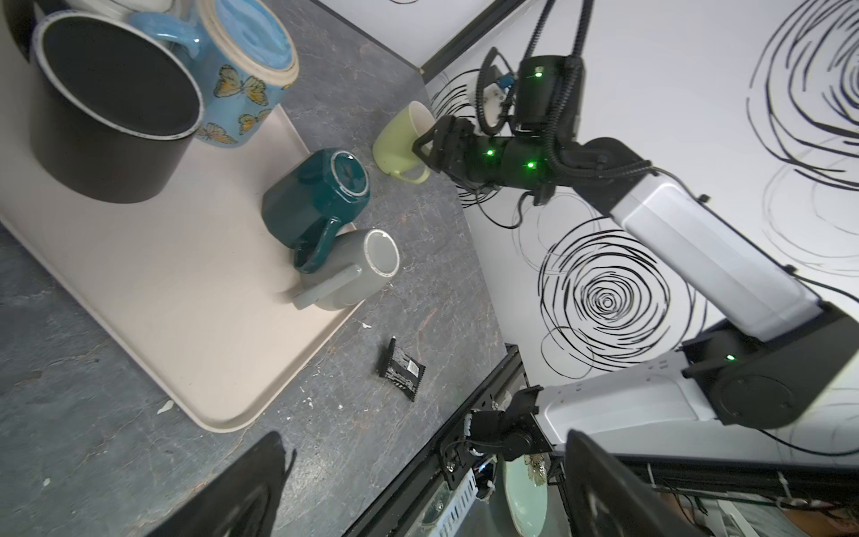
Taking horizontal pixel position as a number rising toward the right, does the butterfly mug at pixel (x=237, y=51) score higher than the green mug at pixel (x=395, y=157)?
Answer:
no
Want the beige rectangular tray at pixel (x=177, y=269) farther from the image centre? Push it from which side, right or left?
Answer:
right
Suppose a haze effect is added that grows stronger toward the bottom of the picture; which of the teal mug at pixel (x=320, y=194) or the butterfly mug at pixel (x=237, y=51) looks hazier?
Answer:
the teal mug
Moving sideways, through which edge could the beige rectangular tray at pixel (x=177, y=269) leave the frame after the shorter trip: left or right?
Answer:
left
